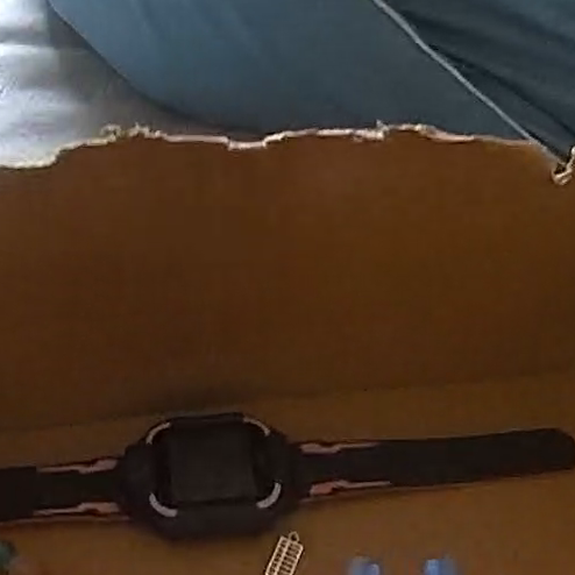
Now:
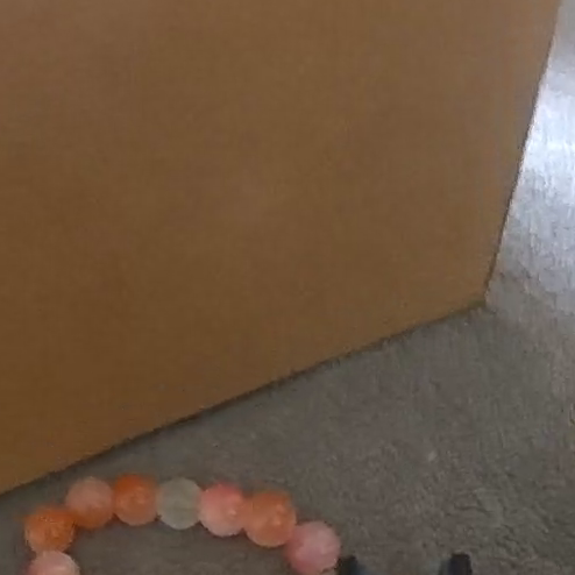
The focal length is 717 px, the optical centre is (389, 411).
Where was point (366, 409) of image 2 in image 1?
out of view
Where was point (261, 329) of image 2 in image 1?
out of view
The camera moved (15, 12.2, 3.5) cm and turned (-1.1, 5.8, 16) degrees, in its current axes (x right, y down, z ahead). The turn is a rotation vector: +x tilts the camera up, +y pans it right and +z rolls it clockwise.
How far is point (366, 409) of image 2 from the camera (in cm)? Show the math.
In image 1: out of view, so can't triangulate
Depth by eye ≈ 14.9 cm
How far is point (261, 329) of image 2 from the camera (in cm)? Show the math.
In image 1: out of view, so can't triangulate
Depth by eye ≈ 13.4 cm
